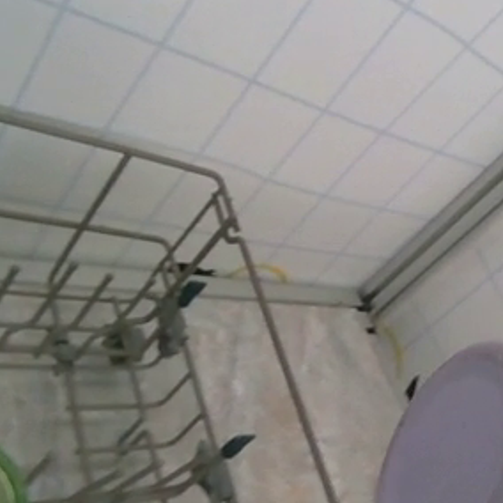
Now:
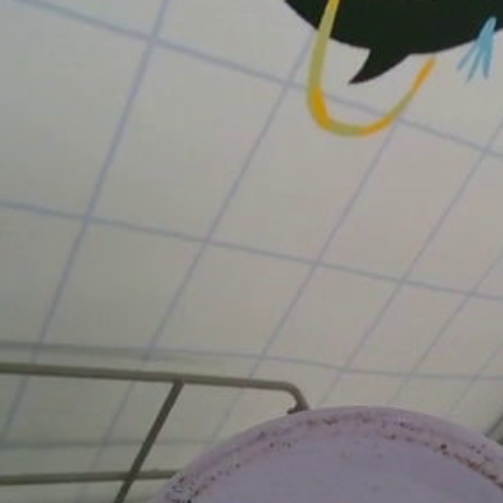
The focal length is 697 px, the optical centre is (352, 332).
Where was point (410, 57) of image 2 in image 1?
out of view
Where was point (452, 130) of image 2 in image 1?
out of view
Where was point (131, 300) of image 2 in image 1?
[94, 85]
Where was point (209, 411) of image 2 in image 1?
[149, 195]
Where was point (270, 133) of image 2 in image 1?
out of view
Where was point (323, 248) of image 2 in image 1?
[259, 68]
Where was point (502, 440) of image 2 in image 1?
[399, 269]
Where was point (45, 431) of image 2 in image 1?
[11, 186]
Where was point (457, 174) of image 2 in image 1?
[380, 23]
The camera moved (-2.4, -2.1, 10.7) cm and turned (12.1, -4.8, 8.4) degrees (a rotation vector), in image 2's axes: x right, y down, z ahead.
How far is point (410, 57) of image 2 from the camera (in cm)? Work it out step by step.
In image 1: out of view, so can't triangulate
Estimated depth ≈ 33.6 cm
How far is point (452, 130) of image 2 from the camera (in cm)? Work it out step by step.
In image 1: out of view, so can't triangulate
Estimated depth ≈ 38.1 cm
